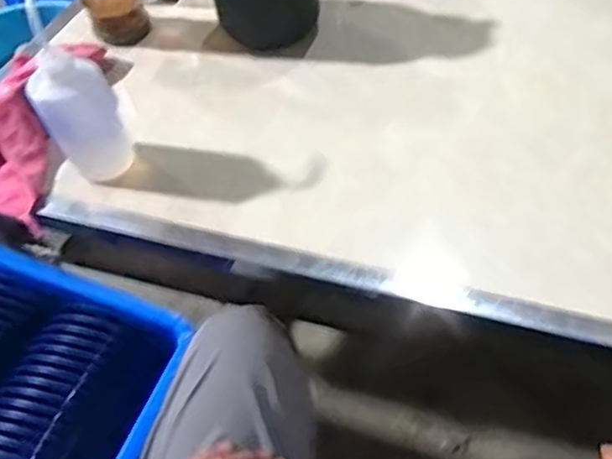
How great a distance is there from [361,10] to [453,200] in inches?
16.44

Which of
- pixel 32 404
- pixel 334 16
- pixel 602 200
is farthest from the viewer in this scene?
pixel 334 16

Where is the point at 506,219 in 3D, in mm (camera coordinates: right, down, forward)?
(236, -11, 673)

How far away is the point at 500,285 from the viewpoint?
63.3 centimetres

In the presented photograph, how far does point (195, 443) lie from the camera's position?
63.2cm

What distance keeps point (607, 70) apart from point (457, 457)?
0.66 m

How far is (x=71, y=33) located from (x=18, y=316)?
45.9 cm

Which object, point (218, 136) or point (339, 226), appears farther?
point (218, 136)

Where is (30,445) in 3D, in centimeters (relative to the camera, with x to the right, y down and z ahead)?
(-28.5, 22.3, 73.5)

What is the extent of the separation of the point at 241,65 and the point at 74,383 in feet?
1.47

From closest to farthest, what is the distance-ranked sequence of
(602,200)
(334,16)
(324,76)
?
(602,200)
(324,76)
(334,16)

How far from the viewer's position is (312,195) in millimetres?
710

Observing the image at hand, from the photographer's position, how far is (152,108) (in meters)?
0.81

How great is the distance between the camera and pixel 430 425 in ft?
3.36

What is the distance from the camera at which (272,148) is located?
755mm

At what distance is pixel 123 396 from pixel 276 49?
0.50 m

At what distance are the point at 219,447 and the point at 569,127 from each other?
1.830ft

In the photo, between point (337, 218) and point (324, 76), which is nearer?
point (337, 218)

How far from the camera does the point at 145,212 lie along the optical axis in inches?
28.68

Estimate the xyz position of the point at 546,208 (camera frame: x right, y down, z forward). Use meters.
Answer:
(0.288, -0.024, 0.676)

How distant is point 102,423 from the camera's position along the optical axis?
0.79 m

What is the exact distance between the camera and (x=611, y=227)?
0.65 metres

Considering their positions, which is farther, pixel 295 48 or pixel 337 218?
pixel 295 48
